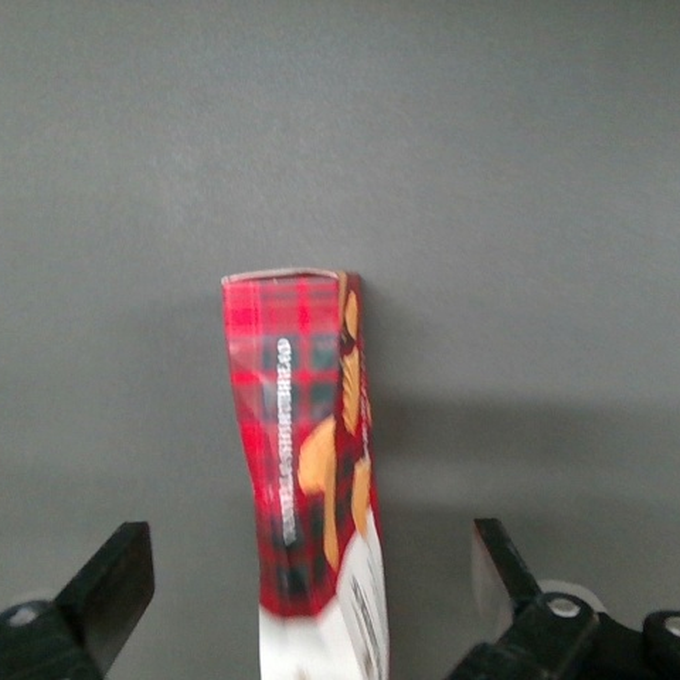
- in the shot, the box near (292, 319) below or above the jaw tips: Above.
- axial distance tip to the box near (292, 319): 1.8cm.
